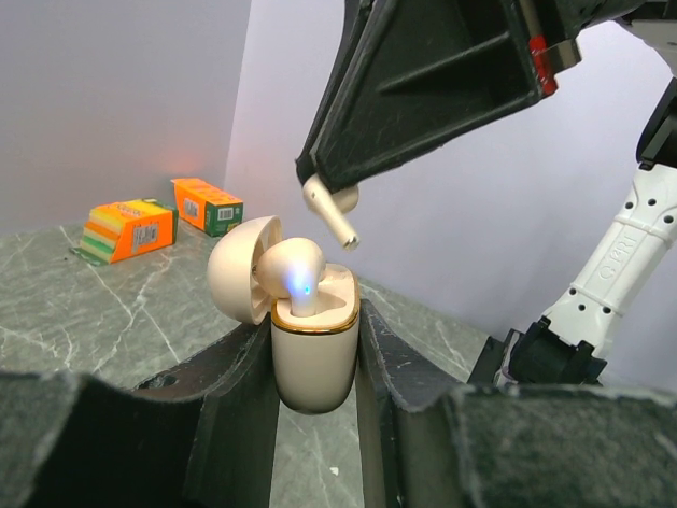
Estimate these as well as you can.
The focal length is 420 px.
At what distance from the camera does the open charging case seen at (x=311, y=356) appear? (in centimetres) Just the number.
10.1
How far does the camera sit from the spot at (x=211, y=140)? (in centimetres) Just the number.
93.7
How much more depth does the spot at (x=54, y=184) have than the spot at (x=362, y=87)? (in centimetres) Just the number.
56.8
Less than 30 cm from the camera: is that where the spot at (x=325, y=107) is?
Yes.
